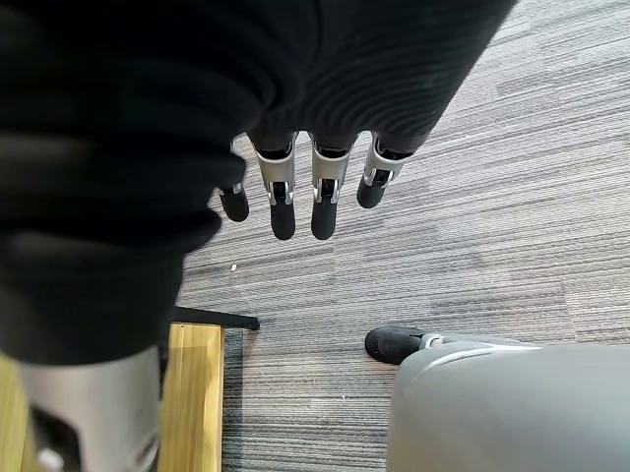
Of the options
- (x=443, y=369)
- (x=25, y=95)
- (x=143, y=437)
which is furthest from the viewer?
(x=443, y=369)

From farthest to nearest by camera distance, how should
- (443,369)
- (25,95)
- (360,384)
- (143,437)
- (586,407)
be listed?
1. (360,384)
2. (443,369)
3. (586,407)
4. (143,437)
5. (25,95)

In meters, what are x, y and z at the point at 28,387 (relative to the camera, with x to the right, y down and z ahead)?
(-0.043, 0.022, 0.045)

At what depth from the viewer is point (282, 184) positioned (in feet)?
0.43

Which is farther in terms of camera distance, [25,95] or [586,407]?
[586,407]

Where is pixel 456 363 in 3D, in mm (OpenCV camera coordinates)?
(64, 50, 127)

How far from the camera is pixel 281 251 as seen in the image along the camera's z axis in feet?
2.15

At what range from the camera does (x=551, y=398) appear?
8.6 cm

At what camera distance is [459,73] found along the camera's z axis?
0.203 feet

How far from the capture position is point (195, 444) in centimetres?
50.3

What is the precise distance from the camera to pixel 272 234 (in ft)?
2.22

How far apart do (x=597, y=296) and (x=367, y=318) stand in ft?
1.12

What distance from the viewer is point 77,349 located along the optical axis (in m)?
0.04

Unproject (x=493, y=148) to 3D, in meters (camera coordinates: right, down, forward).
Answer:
(0.341, -0.178, 0.542)

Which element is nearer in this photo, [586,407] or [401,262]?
[586,407]

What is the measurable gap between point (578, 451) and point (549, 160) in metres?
0.59

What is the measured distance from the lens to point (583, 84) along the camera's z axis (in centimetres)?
51.2

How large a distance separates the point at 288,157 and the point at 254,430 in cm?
61.3

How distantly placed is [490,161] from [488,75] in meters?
0.19

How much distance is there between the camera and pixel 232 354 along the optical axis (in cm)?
63.3

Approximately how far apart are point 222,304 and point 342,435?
1.175 feet

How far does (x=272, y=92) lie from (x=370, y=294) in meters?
0.53

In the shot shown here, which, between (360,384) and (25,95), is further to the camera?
(360,384)
